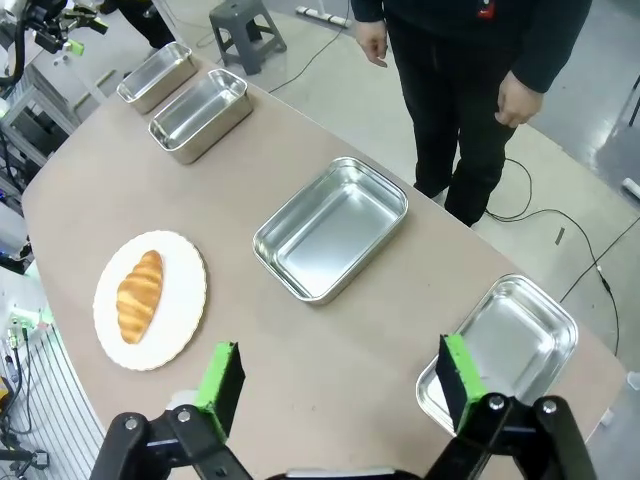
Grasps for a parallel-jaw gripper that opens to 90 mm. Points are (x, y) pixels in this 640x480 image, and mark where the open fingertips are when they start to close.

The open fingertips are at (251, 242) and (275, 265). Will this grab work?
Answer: No

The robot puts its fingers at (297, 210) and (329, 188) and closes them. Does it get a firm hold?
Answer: No

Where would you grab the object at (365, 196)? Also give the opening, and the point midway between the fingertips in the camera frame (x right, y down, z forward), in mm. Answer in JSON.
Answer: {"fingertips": [[352, 255], [370, 283]], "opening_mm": 43, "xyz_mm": [50, 27, 441]}

